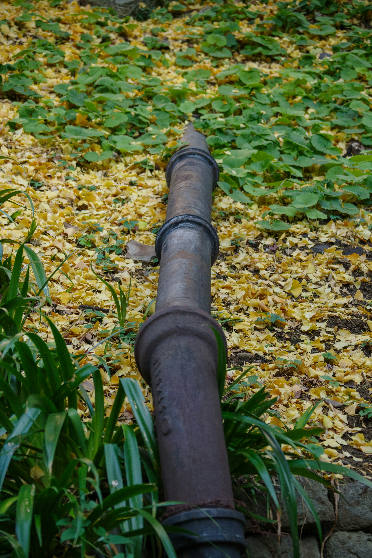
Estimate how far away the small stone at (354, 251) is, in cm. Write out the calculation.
Opposite edges: (343, 251), (364, 251)
Real span: about 5.8 cm
Apparent span = 364 - 343 = 21 px
Focal length: about 1230 px
Distance from the camera = focal length * real span / apparent span = 1230 * 5.8 / 21 = 339.7 cm
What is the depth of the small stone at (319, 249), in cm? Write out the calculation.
Opposite edges: (310, 248), (329, 247)
Real span: about 5.4 cm
Apparent span = sqrt((329 - 310)^2 + (248 - 247)^2) = 19 px
Distance from the camera = focal length * real span / apparent span = 1230 * 5.4 / 19 = 349.6 cm
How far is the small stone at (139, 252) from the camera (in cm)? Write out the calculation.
Opposite edges: (126, 247), (155, 256)
Real span: about 8.5 cm
Apparent span = sqrt((155 - 126)^2 + (256 - 247)^2) = 30 px
Distance from the camera = focal length * real span / apparent span = 1230 * 8.5 / 30 = 348.5 cm
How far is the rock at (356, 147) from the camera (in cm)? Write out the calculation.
Opposite edges: (345, 149), (366, 149)
Real span: about 6.7 cm
Apparent span = 366 - 345 = 21 px
Distance from the camera = focal length * real span / apparent span = 1230 * 6.7 / 21 = 392.4 cm
